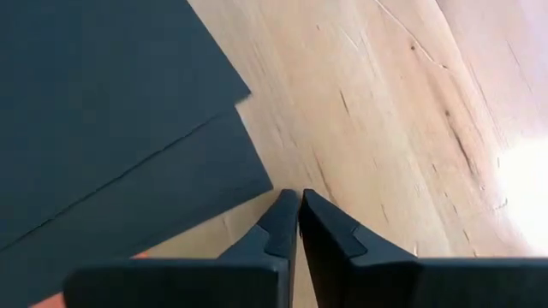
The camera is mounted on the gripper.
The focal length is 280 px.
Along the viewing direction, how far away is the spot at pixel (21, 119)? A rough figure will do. I'd estimate 10 centimeters.
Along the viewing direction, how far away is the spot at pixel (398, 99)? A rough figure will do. I'd estimate 13 centimeters.
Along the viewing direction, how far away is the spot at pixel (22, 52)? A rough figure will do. I'd estimate 11 centimeters.
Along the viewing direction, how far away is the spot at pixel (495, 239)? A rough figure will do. I'd estimate 12 centimeters.
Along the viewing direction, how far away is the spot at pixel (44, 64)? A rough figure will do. I'd estimate 11 centimeters.
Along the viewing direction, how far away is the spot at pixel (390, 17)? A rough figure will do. I'd estimate 13 centimeters.
